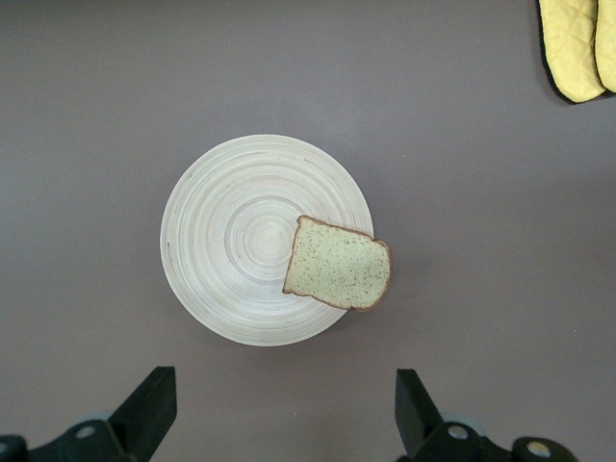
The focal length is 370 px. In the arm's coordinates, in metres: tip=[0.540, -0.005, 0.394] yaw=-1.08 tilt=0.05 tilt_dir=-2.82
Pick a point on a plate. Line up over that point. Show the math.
Plate: pixel (232, 242)
Where the gripper would land: (306, 243)
Error right in the image ≈ -0.109 m
Error up in the image ≈ 0.000 m
Image right, in the arm's axes = (cos(yaw), sin(yaw)) = (cos(-1.08), sin(-1.08)) = (0.471, -0.882)
Image up, in the arm's axes = (-sin(yaw), cos(yaw)) = (0.882, 0.471)
Move = error right · image right + error up · image up = -0.109 · (0.471, -0.882) + 0.000 · (0.882, 0.471) = (-0.051, 0.096) m
Goal = tip + move = (0.540, -0.005) + (-0.051, 0.096) = (0.489, 0.091) m
Distance to move = √((-0.051)² + 0.096²) = 0.109 m
Lined up before moving (within 0.02 m)? 0.109 ≥ 0.02, so no
